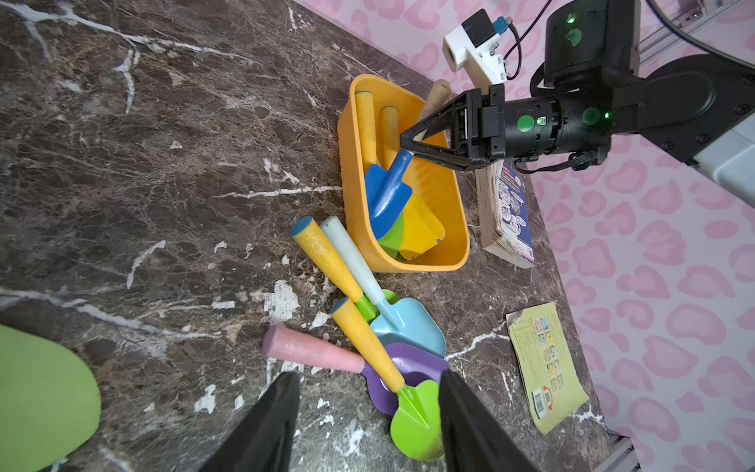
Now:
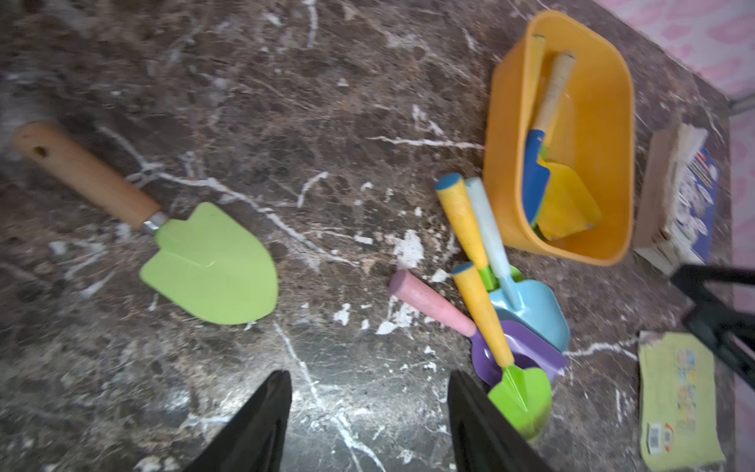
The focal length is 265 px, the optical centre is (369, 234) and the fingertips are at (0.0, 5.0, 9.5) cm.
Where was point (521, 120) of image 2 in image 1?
[358, 161]
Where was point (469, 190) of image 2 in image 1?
[326, 230]
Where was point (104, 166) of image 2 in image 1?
out of view
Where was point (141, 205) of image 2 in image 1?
out of view
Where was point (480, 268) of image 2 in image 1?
[357, 300]
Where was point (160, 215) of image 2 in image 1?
out of view
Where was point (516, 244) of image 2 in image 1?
[383, 269]
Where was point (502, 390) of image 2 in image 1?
[401, 414]
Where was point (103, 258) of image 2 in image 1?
out of view
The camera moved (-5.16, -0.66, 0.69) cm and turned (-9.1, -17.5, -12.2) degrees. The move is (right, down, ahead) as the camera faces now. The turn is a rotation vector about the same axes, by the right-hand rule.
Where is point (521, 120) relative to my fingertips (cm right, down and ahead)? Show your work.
Match in image 1: (358, 161)
Lens distortion: small
With the camera's turn undone = (358, 161) rotated by (9.1, 17.5, 12.2) degrees = (465, 117)
Parallax in x = 465 - 521 = -56 px
Pixels from centre = 465 - 369 = 96 px
Depth = (focal length * move right - pixels from centre * move ahead) / parallax = (265 * (-5.16) - 96 * 0.69) / (-56) = (-1367.4 - 66.24) / (-56) = -1433.64 / (-56) = 25.6 cm
Right of the camera ~ 14.8 cm
Down from the camera ~ -10.4 cm
Offset = (right, down, depth) - fingertips = (14.8, -10.4, 25.6) - (0.0, 5.0, 9.5) = (14.8, -15.4, 16.1) cm
If I closed now, would that point be between the fingertips? no
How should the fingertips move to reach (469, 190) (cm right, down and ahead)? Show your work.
Match in image 1: (326, 230)
Lens distortion: small
With the camera's turn undone = (326, 230) rotated by (9.1, 17.5, 12.2) degrees = (414, 187)
Parallax in x = 414 - 469 = -55 px
Pixels from centre = 414 - 369 = 45 px
Depth = (focal length * move right - pixels from centre * move ahead) / parallax = (265 * (-5.16) - 45 * 0.69) / (-55) = (-1367.4 - 31.05) / (-55) = -1398.45 / (-55) = 25.4 cm
Right of the camera ~ 9.7 cm
Down from the camera ~ -4.0 cm
Offset = (right, down, depth) - fingertips = (9.7, -4.0, 25.4) - (0.0, 5.0, 9.5) = (9.7, -9.0, 15.9) cm
If I closed now, would that point be between the fingertips? no
